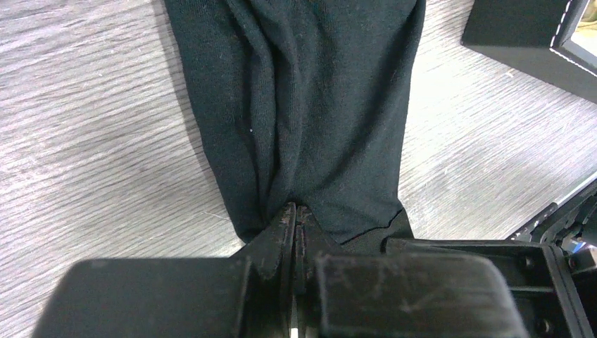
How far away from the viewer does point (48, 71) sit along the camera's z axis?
0.09 m

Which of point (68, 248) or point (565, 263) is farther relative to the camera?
point (565, 263)

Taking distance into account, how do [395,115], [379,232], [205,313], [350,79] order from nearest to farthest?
[205,313] → [350,79] → [395,115] → [379,232]

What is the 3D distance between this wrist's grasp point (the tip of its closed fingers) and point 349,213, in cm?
3.3

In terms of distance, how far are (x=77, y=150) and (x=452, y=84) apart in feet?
0.61

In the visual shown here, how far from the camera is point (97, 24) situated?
0.09 m

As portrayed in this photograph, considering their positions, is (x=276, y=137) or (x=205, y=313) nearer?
(x=205, y=313)

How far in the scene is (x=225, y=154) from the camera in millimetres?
123

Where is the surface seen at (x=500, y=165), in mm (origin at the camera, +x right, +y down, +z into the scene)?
(163, -4, 243)

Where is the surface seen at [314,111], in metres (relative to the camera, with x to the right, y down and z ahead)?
(0.007, -0.026, 0.135)

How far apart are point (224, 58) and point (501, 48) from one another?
139mm

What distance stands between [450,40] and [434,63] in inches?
0.58

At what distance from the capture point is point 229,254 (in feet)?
0.48

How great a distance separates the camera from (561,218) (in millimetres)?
333

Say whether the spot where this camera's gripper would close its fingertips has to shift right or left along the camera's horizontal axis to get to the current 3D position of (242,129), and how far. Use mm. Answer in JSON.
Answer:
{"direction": "left", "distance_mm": 20}

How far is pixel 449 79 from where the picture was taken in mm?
176

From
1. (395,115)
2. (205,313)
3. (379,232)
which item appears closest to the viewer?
(205,313)

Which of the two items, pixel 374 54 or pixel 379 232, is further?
pixel 379 232

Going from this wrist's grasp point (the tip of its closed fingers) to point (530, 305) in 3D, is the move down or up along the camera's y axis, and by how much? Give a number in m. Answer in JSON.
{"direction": "down", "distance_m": 0.049}

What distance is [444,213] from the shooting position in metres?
0.23

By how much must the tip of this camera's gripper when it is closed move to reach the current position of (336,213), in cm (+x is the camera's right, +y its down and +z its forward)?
(2.2, 0.4, 0.9)

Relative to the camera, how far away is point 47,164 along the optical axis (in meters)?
0.10

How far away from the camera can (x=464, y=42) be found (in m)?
0.17

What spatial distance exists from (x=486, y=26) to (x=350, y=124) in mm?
92

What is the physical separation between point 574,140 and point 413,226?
218 millimetres

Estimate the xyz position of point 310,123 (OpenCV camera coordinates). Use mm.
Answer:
(5, -21, 136)

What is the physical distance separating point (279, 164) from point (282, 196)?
14mm
